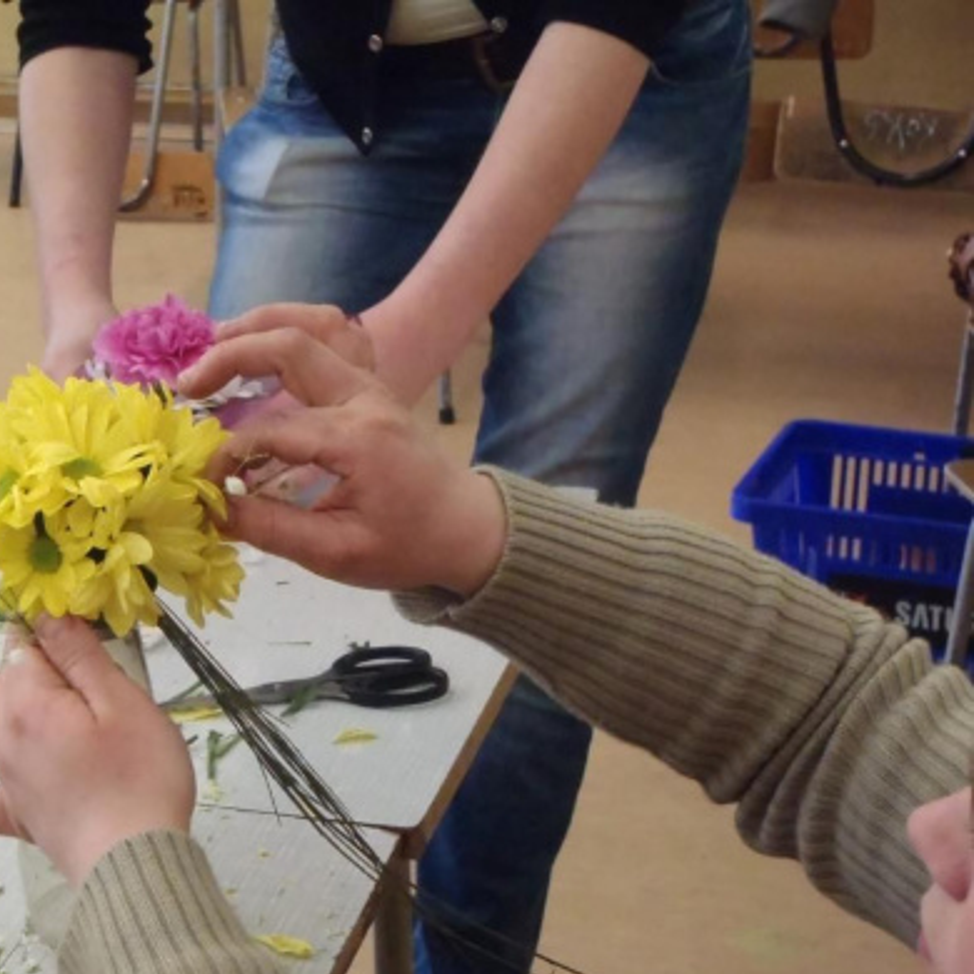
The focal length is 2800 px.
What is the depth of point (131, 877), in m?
1.290
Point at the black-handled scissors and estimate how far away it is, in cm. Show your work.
Position in the image: (353, 680)
Edges: (163, 703), (445, 670)
Span in the image = sqrt((445 - 163)**2 + (703 - 670)**2) = 284 px
Actual span ~ 17.0 cm
Distance = focal length * actual span / span in the image = 2800 * 17.0 / 284 = 167.6 cm
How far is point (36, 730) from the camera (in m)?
1.328
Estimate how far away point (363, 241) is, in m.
2.017
